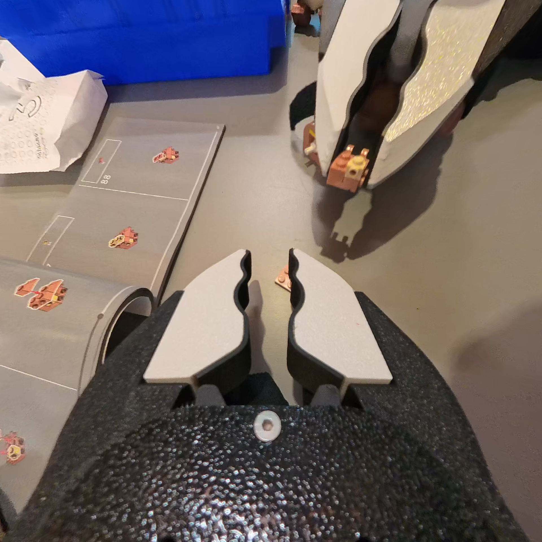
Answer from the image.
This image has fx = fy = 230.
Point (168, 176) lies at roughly 213 mm from the camera.
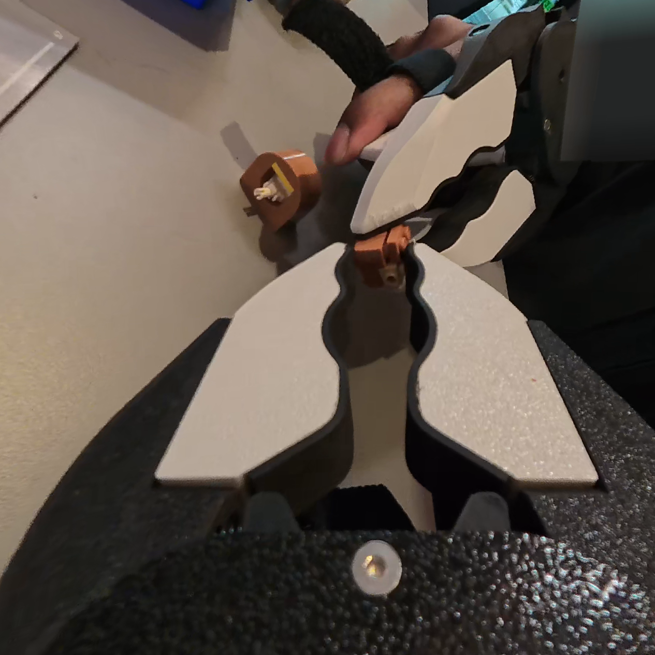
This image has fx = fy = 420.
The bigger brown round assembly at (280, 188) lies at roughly 198 mm from the camera.
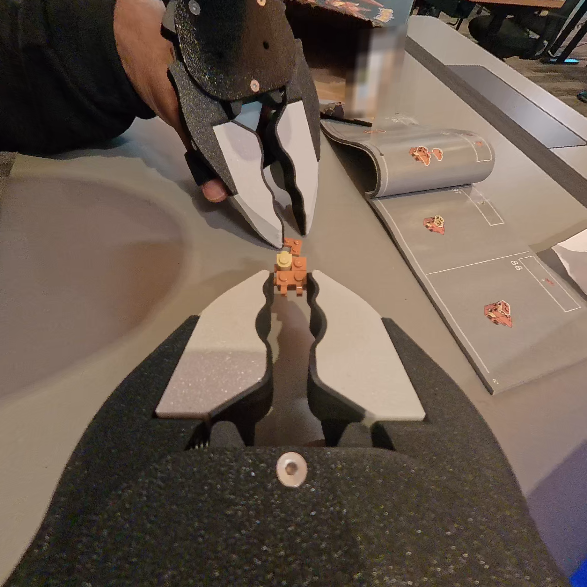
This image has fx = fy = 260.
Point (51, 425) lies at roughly 137 mm from the camera.
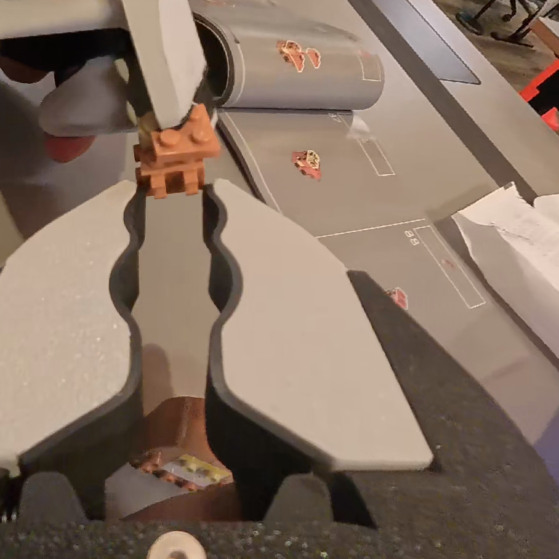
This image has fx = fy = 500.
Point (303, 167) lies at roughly 293 mm from the camera.
